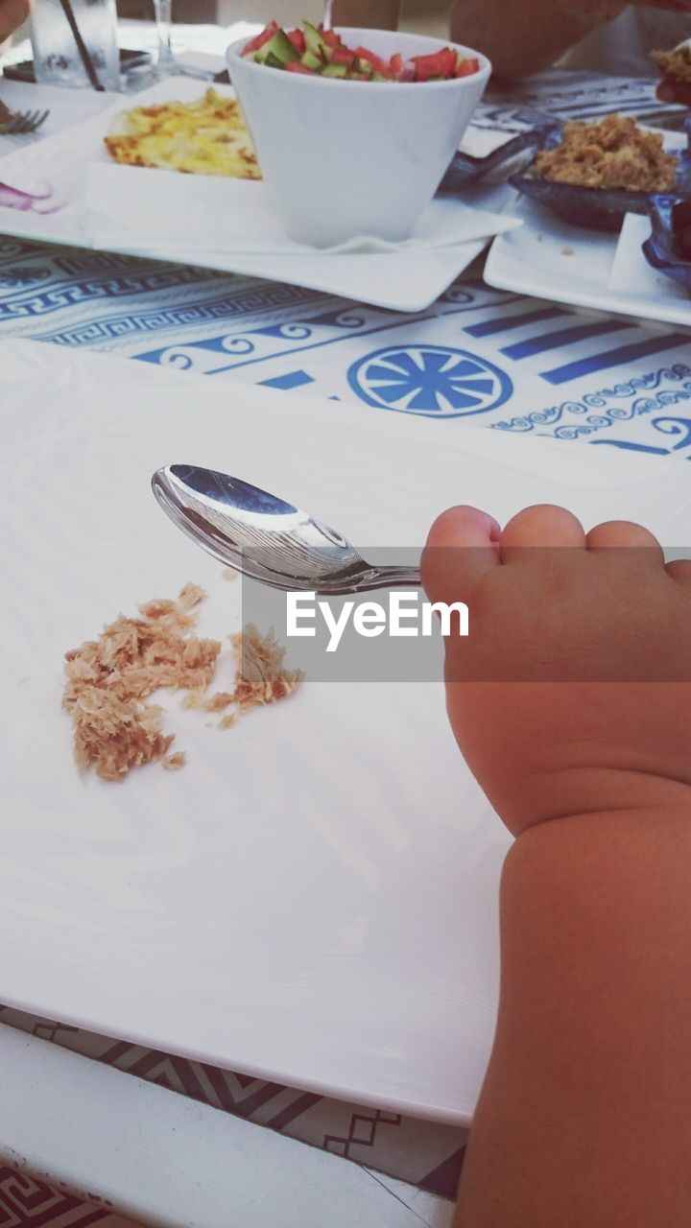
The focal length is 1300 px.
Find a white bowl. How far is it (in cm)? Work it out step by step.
Position in the image: (354, 139)
Endpoints: (258, 156), (470, 117)
Apparent size = sqrt((470 - 258)^2 + (156 - 117)^2) = 216 px
Actual size: about 10.8 cm
Distance = focal length * actual size / apparent size = 1300 * 10.8 / 216 = 65.0 cm
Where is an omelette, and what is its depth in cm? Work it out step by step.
Position in the image: (187, 138)
Endpoints: (106, 136), (250, 143)
Apparent size = sqrt((250 - 106)^2 + (143 - 136)^2) = 144 px
Actual size: about 8.8 cm
Distance = focal length * actual size / apparent size = 1300 * 8.8 / 144 = 79.4 cm
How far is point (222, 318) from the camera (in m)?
0.67
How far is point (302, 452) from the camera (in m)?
0.54
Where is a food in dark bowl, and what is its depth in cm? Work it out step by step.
Position in the image: (603, 172)
Endpoints: (512, 184), (687, 161)
Apparent size = sqrt((687 - 512)^2 + (184 - 161)^2) = 177 px
Actual size: about 10.0 cm
Distance = focal length * actual size / apparent size = 1300 * 10.0 / 177 = 73.4 cm
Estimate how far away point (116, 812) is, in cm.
41.9
